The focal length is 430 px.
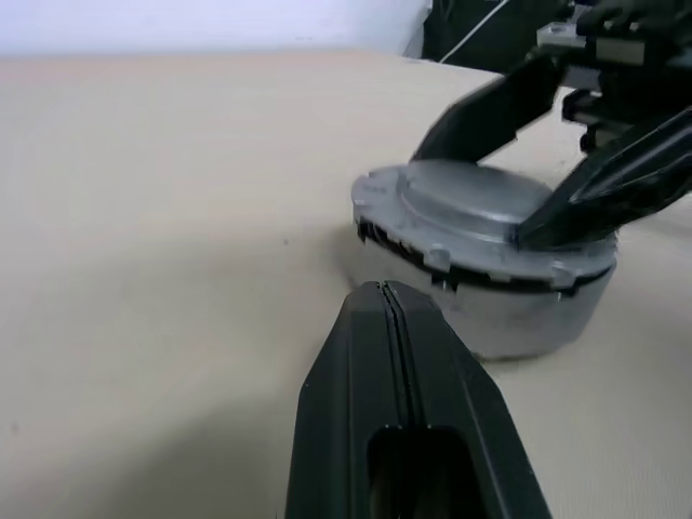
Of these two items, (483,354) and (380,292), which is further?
(483,354)

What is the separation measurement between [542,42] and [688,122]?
0.246 feet

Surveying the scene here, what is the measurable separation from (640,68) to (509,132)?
0.177 feet

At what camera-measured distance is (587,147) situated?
17.4cm

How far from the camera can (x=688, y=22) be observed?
0.128 m

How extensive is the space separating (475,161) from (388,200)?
0.059 m

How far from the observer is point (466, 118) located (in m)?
0.178

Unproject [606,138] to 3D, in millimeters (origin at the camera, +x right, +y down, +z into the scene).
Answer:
(101, -48, 163)

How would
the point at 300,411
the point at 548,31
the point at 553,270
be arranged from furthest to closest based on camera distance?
the point at 548,31, the point at 553,270, the point at 300,411

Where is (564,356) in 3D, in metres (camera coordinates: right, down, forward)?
(0.077, 0.033, 0.147)

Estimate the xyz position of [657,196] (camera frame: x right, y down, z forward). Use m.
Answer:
(0.089, -0.018, 0.119)

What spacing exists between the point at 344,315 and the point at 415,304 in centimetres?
1.3

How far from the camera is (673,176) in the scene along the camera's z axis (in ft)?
0.381

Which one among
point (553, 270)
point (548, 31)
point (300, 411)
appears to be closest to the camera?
point (300, 411)

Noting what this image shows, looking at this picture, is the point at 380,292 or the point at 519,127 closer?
the point at 380,292

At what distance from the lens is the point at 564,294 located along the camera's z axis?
125 mm

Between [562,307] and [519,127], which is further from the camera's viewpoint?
[519,127]

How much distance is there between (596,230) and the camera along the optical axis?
125 millimetres

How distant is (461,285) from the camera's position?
125 millimetres

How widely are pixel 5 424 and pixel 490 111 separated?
7.79 inches

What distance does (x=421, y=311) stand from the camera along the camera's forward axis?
0.076 meters

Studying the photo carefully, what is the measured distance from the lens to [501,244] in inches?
5.10

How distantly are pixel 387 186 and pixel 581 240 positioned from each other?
7.0 cm
